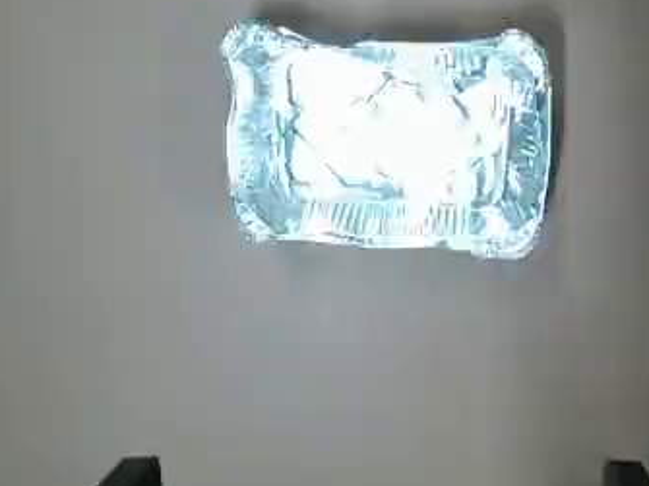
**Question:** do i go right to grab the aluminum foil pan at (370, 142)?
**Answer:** No.

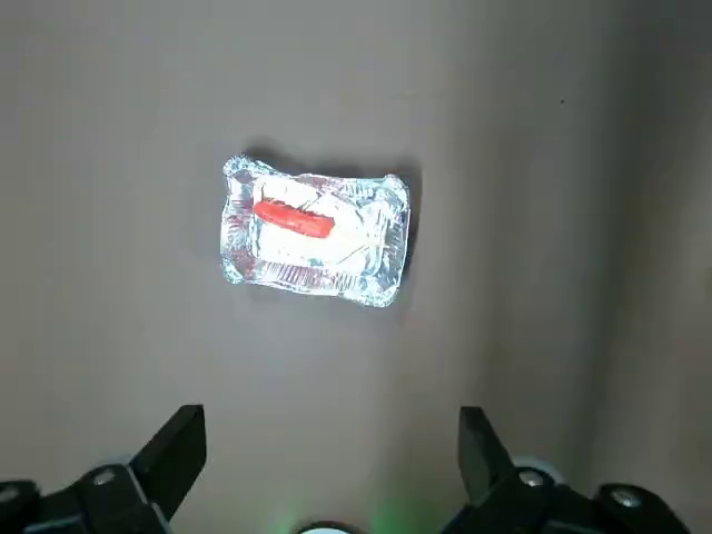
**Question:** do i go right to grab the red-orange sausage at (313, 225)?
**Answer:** No.

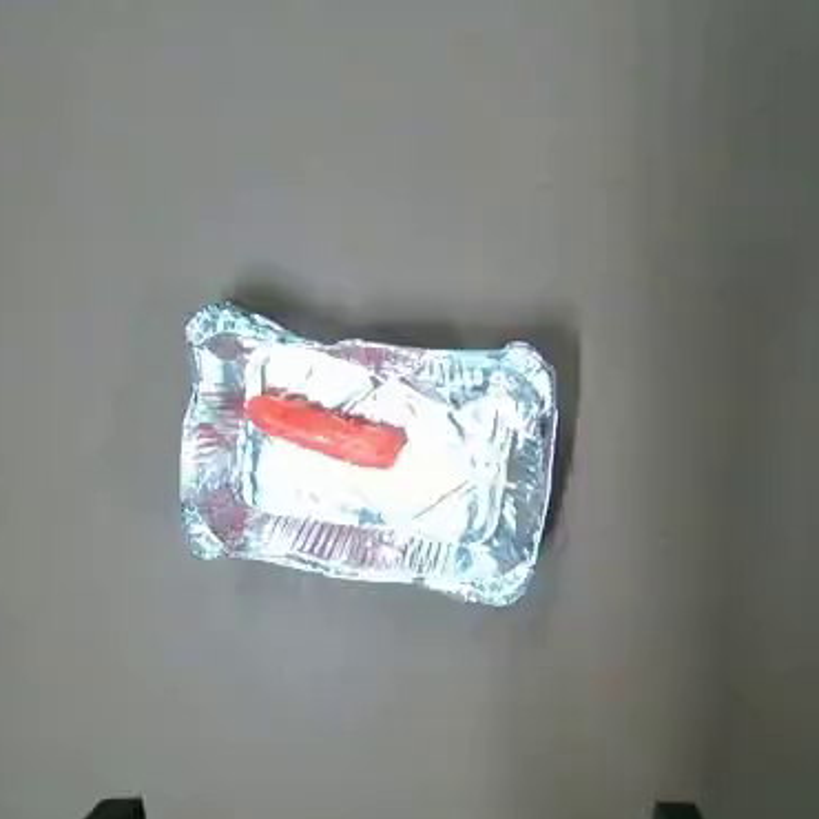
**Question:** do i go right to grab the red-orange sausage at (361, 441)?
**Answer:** No.

